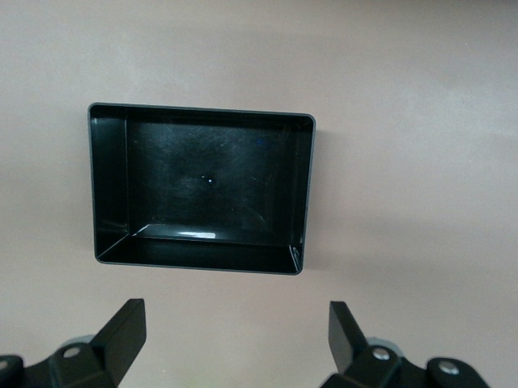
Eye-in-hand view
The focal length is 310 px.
### find the forward offset of the box at [198, 187] from the fingertips along the gripper's pointing direction
Options: 60.4cm | 39.7cm
39.7cm

### I need to line up with the box at [198, 187]. How far sideways?
Options: 9.6cm left | 9.6cm right
9.6cm left

### Teleop question: on the wrist feed, do I drive up or down to aim at the box at [198, 187]?
Options: down | up
up

